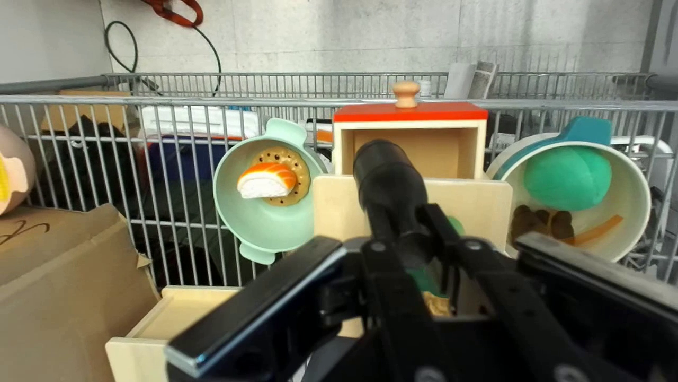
Give the depth of point (73,313) relative to the camera. Roughly 40.5 centimeters.
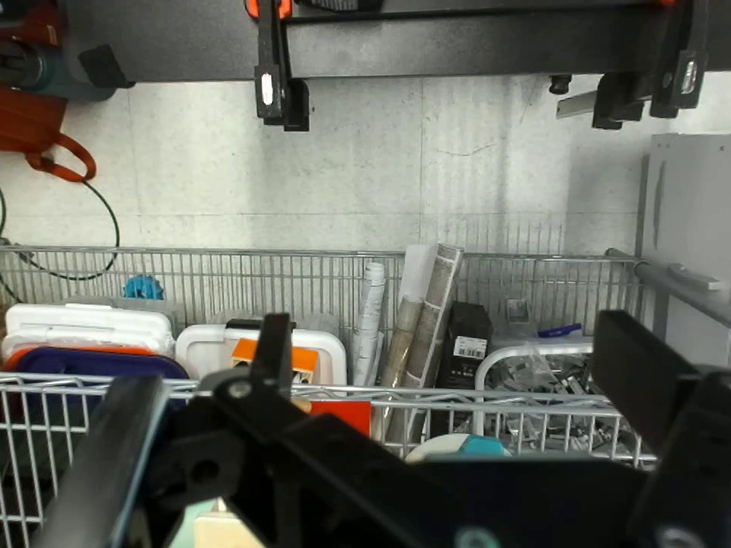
Give the depth of point (520,117) relative to the camera. Roughly 112.0 centimeters.
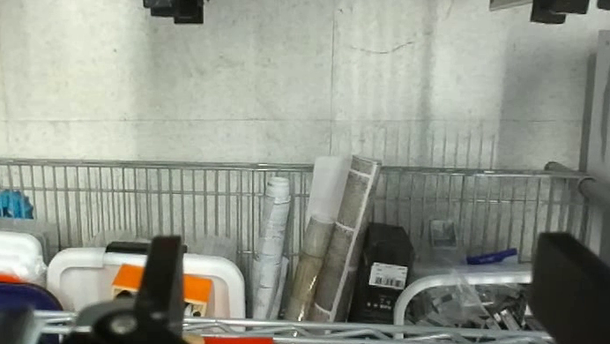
Give the depth of point (282,132) relative to the camera. Roughly 118.6 centimeters.
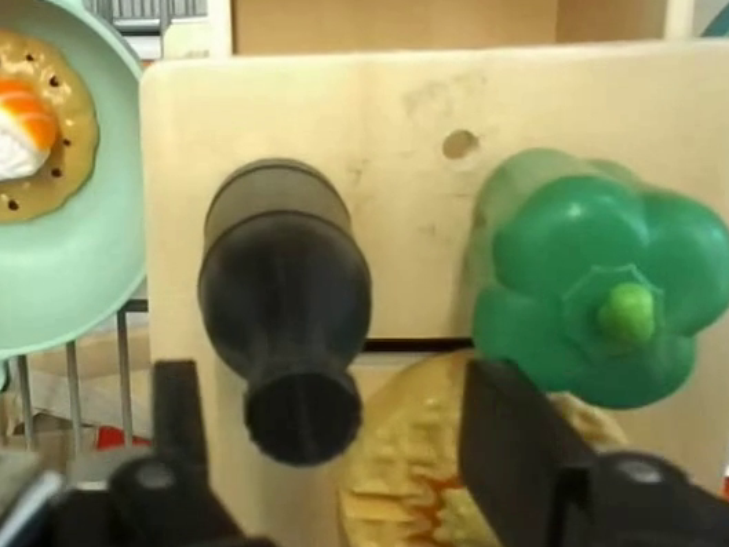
Give the depth of point (305,186) relative to the camera. Roughly 22.3 centimeters.
